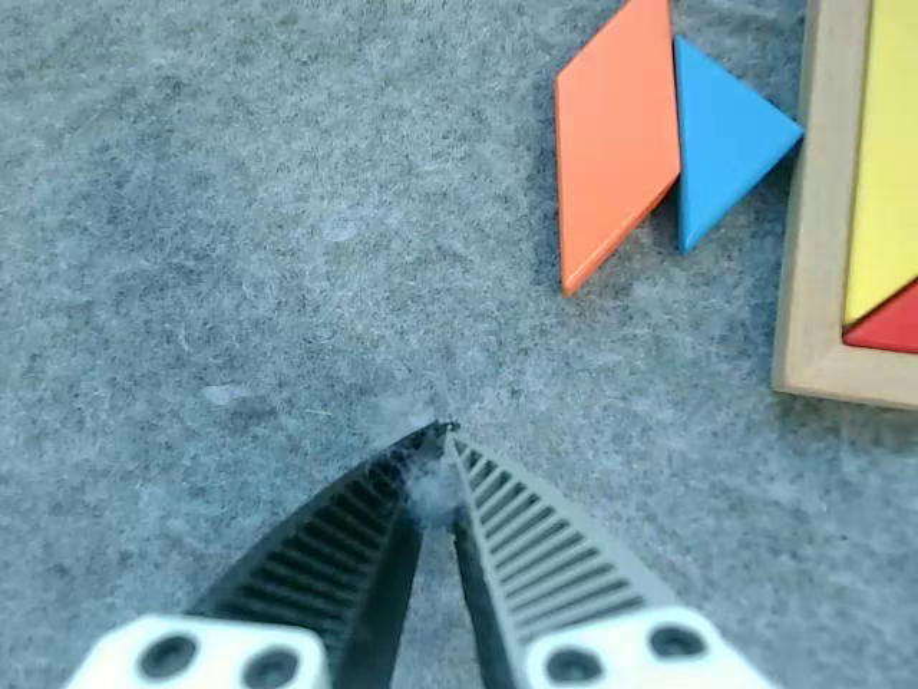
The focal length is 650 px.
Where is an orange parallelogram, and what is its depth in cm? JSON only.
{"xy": [617, 137], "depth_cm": 13.6}
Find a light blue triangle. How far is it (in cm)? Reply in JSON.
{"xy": [725, 137], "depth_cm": 13.2}
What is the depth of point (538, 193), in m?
0.147
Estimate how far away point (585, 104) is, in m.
0.139
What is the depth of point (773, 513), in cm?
12.8
